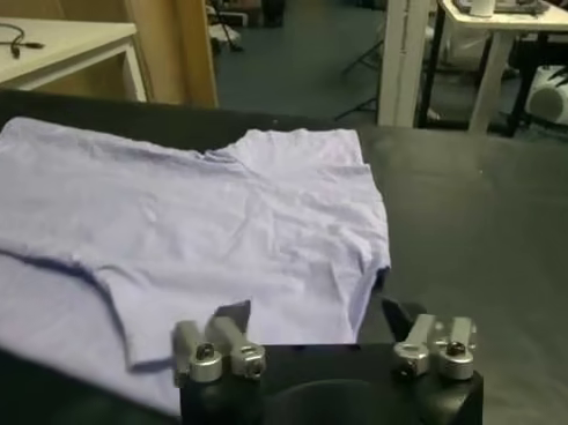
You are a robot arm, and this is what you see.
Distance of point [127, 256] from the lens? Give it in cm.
About 33.8 centimetres.
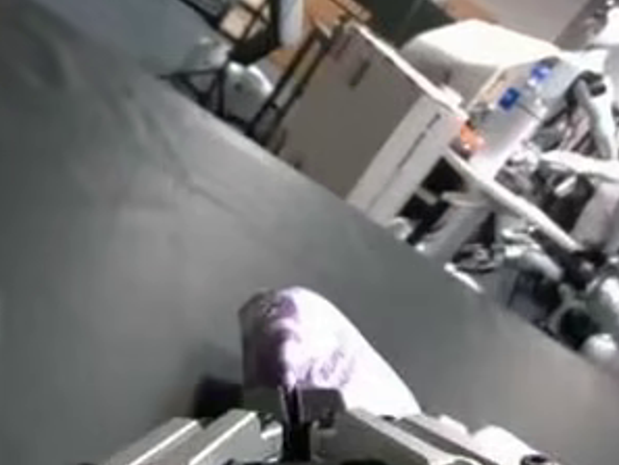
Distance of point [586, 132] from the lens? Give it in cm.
About 294.7 centimetres.
